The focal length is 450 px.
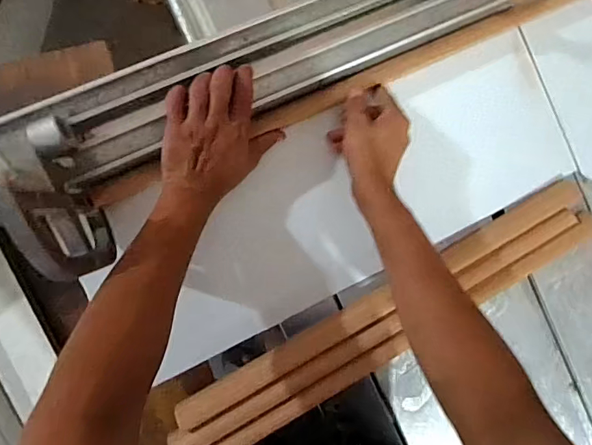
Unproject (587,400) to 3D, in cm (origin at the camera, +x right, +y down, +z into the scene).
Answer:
(39.4, 24.1, 59.3)

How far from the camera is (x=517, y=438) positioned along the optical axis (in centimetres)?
32.8

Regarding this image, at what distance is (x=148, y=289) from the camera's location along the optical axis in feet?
1.27

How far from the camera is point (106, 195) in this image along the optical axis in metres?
0.52

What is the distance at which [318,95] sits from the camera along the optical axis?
52.0cm

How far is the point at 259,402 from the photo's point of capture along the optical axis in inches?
20.59

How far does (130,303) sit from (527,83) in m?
0.54

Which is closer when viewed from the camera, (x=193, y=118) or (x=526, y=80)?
(x=193, y=118)

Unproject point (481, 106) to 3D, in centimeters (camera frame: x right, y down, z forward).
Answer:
(24.0, -15.0, 56.6)

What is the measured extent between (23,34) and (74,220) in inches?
42.93

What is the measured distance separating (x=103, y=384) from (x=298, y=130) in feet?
1.08

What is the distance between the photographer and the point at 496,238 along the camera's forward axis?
54.5cm

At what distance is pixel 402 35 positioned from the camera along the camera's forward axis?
502 millimetres

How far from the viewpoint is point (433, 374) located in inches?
16.07

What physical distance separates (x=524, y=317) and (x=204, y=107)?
1.555ft

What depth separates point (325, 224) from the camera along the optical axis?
1.816ft

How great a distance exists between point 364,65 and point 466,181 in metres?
0.20

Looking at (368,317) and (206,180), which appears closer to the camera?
(206,180)

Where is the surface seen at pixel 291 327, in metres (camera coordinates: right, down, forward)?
(-0.004, 0.124, 0.547)

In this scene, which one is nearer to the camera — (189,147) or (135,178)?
(189,147)

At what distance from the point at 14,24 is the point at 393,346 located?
1275 millimetres
